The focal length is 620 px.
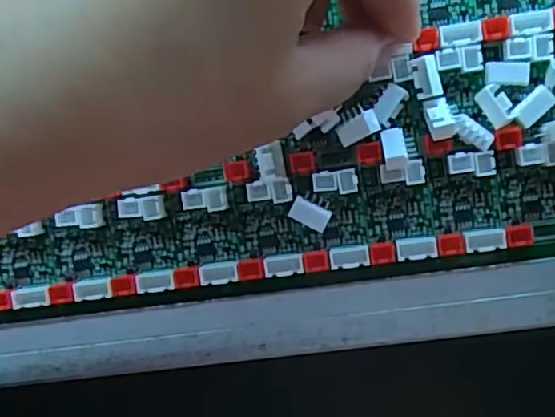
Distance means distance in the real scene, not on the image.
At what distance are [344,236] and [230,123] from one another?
0.081 meters

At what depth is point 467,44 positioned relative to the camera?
0.193 metres

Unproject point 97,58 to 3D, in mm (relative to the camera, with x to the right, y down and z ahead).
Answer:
(-33, -27, 116)

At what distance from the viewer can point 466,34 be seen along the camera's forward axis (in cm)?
19.3

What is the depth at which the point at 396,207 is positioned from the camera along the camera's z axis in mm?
207

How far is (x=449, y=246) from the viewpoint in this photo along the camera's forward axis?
19.9 cm

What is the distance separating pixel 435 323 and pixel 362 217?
0.043 metres

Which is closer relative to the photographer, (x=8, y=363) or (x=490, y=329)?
(x=490, y=329)

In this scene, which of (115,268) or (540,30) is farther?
(115,268)

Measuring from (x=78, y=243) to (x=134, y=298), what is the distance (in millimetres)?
28

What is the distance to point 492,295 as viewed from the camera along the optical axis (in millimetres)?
203

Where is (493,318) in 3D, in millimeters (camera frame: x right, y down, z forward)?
(72, 37, 203)

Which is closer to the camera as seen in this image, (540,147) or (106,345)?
(540,147)

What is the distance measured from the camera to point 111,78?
117 mm

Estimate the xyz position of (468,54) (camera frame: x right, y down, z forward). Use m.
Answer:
(0.060, -0.049, 0.194)

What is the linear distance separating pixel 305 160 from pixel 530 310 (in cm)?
8.9

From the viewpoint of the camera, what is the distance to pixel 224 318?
0.216 meters

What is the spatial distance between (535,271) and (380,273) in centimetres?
5.1

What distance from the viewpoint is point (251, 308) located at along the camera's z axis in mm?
215

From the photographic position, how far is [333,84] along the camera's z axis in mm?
159

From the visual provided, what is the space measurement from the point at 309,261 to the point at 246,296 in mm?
26
